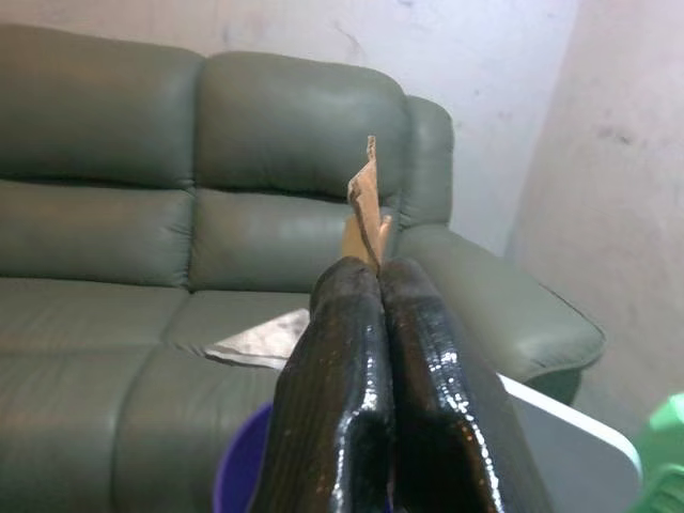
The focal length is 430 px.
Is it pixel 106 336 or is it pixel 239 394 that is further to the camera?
pixel 106 336

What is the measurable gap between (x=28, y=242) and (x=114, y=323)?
0.311 meters

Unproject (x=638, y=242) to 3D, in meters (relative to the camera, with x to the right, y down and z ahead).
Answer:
(0.700, -0.024, 1.006)

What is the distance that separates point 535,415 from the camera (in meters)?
0.462

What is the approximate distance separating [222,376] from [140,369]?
0.146 m

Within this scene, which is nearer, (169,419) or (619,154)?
(169,419)

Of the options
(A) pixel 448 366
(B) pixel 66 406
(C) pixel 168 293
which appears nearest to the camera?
(A) pixel 448 366

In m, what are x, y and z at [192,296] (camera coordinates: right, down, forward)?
(-0.346, 0.104, 1.000)

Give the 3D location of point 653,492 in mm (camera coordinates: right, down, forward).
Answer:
(415, 319, 570)

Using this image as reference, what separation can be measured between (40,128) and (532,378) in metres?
1.128

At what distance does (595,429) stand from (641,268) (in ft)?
2.345

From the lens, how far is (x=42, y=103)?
0.942 metres

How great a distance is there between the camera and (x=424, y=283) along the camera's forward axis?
0.081m

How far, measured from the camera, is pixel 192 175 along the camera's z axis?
1059 mm

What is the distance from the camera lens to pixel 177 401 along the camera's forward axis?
687 millimetres

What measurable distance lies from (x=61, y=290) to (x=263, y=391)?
0.543 metres

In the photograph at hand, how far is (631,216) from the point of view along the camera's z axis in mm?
1035

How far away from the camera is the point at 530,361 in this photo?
0.731 meters

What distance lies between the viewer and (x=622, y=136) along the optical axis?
3.546 feet

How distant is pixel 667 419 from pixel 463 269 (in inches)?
17.31

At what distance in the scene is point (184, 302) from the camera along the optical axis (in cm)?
97.3

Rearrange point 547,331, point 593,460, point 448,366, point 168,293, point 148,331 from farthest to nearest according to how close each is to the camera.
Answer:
point 168,293
point 148,331
point 547,331
point 593,460
point 448,366

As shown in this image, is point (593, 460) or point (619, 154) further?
point (619, 154)
